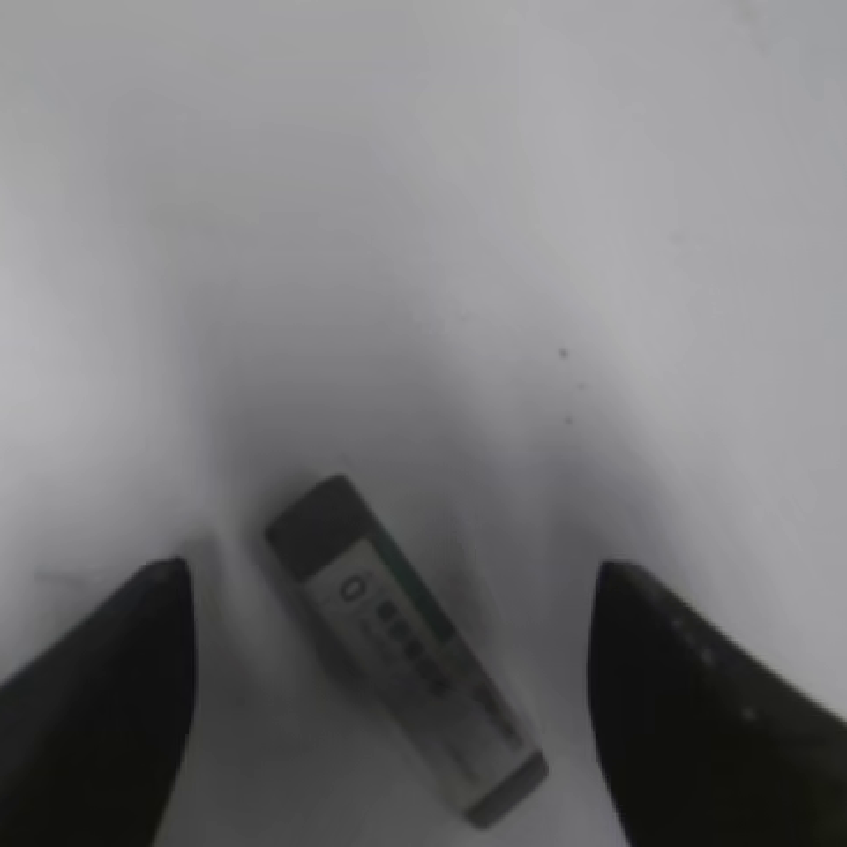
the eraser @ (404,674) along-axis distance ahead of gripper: 16 mm
